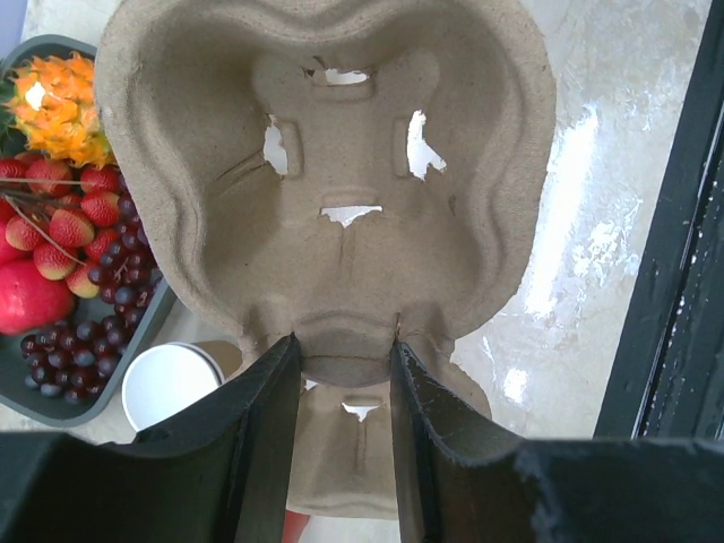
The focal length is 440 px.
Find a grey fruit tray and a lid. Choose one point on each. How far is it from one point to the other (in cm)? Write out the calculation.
Grey fruit tray: at (57, 413), depth ≈ 43.9 cm
Lid: at (170, 378), depth ≈ 37.7 cm
Difference across the image ≈ 15.1 cm
Depth difference = 43.9 - 37.7 = 6.2 cm
Distance = √(difference across the image² + depth difference²) = √(15.1² + 6.2²) = 16.3 cm
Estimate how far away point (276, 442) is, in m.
0.105
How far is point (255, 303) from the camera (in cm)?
13.9
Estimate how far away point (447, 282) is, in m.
0.133
